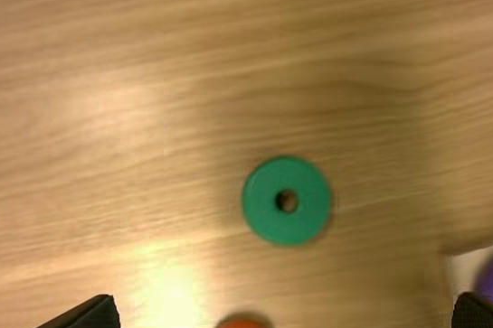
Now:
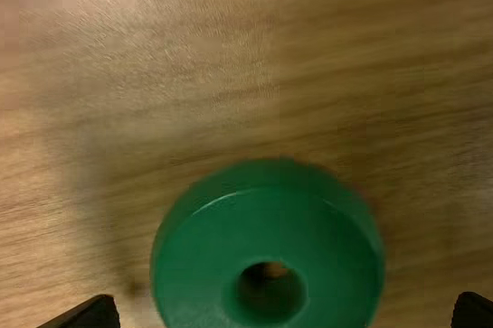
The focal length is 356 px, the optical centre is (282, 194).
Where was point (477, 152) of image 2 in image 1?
[362, 162]
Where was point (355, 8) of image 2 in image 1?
[315, 113]
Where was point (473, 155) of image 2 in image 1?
[361, 164]
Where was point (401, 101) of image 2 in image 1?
[332, 143]
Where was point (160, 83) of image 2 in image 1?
[251, 132]
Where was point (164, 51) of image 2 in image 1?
[254, 122]
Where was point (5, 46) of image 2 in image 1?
[203, 118]
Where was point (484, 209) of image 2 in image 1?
[369, 186]
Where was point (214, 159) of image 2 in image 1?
[266, 160]
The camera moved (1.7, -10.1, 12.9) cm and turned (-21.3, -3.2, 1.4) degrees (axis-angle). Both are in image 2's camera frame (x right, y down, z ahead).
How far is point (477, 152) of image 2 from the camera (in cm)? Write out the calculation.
Same point in image 1: (362, 162)
Lens distortion: small
Without the rotation = (362, 162) rotated by (21.3, 3.2, -1.4) degrees = (391, 13)
Parallax in y = 13 - 152 = -139 px
Pixels from centre = 13 - 194 = -181 px
Depth = (focal length · move down - pixels from centre · move ahead) / parallax = (356 · (-10.1) - (-181) · 12.9) / (-139) = (-3595.6 - (-2334.9)) / (-139) = -1260.7 / (-139) = 9.1 cm
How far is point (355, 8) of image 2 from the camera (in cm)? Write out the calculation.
Same point in image 1: (315, 113)
Lens distortion: small
Without the rotation = (315, 113) rotated by (21.3, 3.2, -1.4) degrees = (339, -50)
Parallax in y = -50 - 8 = -58 px
Pixels from centre = -50 - 194 = -244 px
Depth = (focal length · move down - pixels from centre · move ahead) / parallax = (356 · (-10.1) - (-244) · 12.9) / (-58) = (-3595.6 - (-3147.6)) / (-58) = -448 / (-58) = 7.7 cm
